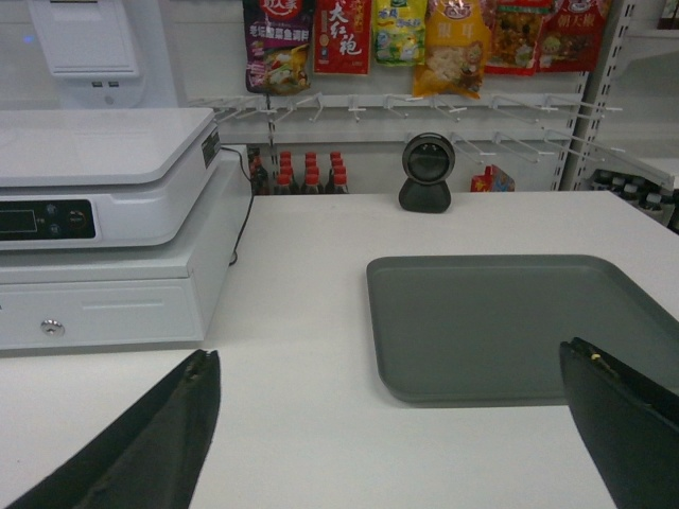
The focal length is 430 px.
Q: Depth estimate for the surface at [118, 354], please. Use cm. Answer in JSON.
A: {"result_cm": 45.0}
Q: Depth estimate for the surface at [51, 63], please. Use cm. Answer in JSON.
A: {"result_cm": 60.7}
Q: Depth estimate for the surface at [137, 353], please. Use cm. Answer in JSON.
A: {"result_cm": 45.2}
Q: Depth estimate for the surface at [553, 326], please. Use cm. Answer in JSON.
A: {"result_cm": 49.3}
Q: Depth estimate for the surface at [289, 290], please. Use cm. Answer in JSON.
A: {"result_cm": 55.9}
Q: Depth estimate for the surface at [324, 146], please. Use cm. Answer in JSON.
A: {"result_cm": 123.3}
